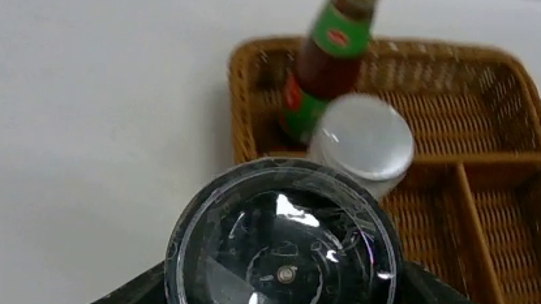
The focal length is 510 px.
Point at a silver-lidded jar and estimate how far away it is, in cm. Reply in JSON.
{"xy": [363, 140], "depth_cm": 29.7}
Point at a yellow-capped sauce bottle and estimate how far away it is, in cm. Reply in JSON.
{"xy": [329, 59], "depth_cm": 35.7}
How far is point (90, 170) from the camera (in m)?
0.42
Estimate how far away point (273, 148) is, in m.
0.46
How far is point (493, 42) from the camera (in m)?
0.59
